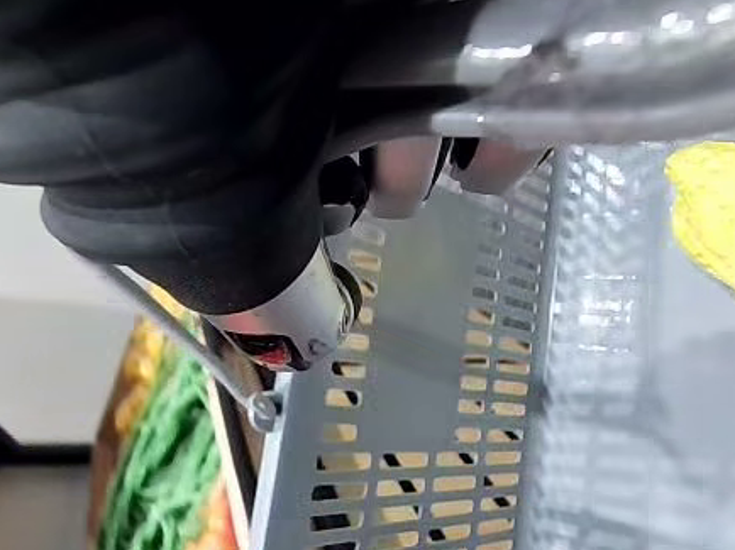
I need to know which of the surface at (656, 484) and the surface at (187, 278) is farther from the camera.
the surface at (656, 484)
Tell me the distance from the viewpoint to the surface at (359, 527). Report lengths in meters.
0.237 m
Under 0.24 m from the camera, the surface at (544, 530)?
no
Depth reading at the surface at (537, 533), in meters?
0.315 m
